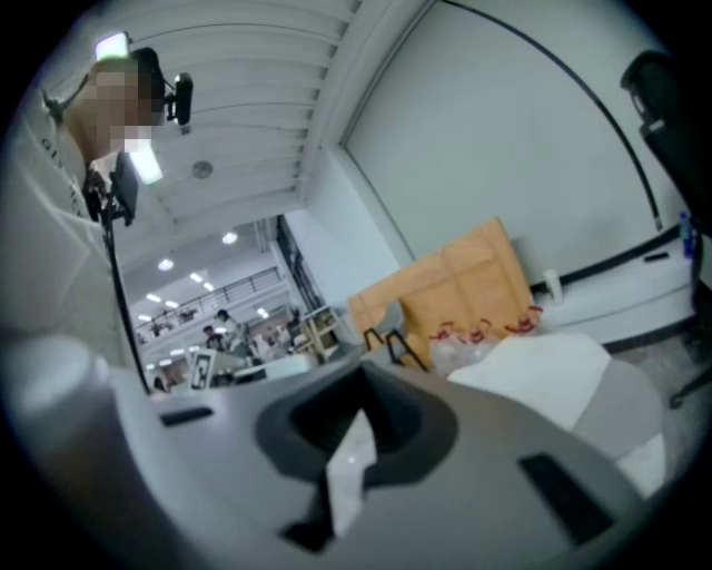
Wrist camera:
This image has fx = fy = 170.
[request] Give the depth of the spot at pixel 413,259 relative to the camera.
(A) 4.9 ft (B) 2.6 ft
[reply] (A)
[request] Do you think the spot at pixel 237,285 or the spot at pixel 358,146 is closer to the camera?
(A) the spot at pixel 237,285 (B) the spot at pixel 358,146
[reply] (B)
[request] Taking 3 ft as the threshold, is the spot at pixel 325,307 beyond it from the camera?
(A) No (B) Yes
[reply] (B)
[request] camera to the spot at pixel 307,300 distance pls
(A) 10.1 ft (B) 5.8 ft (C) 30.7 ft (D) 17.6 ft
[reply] (D)
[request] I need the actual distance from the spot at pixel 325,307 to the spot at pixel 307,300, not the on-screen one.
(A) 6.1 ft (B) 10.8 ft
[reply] (B)
